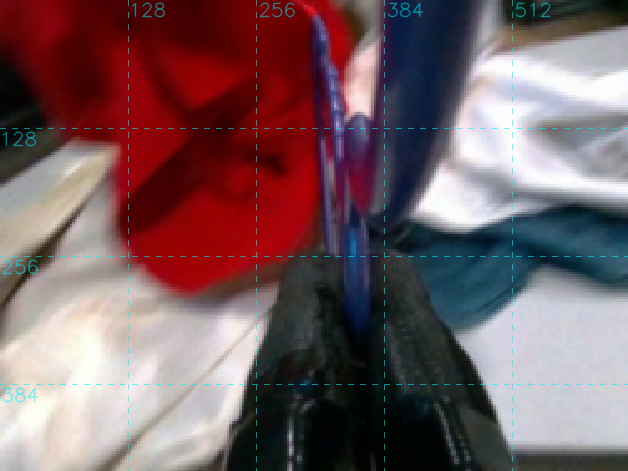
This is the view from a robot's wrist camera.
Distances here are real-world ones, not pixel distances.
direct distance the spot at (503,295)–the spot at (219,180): 0.20 meters
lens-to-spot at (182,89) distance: 0.26 meters
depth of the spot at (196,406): 0.23 meters
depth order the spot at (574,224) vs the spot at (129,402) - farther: The spot at (574,224)
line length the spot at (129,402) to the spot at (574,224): 0.30 meters
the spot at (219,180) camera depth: 0.29 meters
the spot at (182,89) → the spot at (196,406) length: 0.19 meters
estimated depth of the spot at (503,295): 0.26 meters
